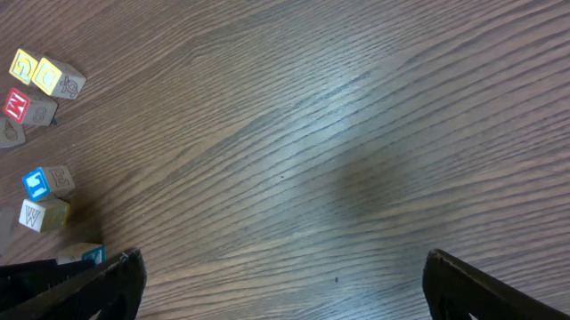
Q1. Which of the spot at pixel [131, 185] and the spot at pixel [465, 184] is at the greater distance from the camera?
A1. The spot at pixel [131, 185].

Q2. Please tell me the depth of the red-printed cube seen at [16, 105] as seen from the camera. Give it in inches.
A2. Approx. 12 inches.

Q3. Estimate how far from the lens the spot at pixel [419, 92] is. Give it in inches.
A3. Approx. 10 inches.

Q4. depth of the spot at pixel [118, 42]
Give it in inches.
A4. Approx. 12 inches.

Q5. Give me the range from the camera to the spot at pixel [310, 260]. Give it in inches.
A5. Approx. 11 inches.

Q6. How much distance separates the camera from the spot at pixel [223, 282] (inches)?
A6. Approx. 12 inches.

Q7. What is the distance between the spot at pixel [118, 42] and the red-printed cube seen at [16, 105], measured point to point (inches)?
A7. Approx. 5 inches.

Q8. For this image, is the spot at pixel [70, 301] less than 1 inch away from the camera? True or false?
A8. False.

